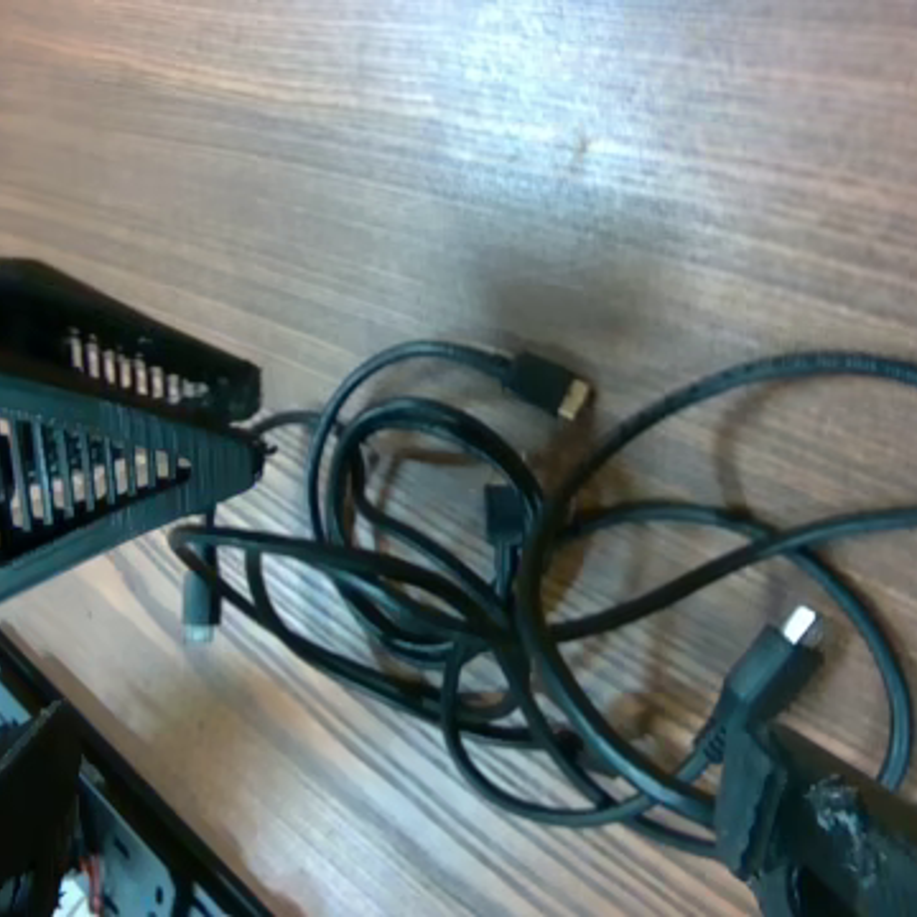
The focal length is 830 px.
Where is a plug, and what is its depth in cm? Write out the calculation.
Location: (541, 380)
Edge pixels: (511, 367), (584, 404)
Span in the image = sqrt((584 - 511)**2 + (404 - 367)**2) = 82 px
Real span ~ 2.6 cm
Depth = focal length * real span / span in the image = 830 * 2.6 / 82 = 26.3 cm
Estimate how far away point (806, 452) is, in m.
0.227
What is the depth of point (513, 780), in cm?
29.8
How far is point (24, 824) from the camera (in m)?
0.081
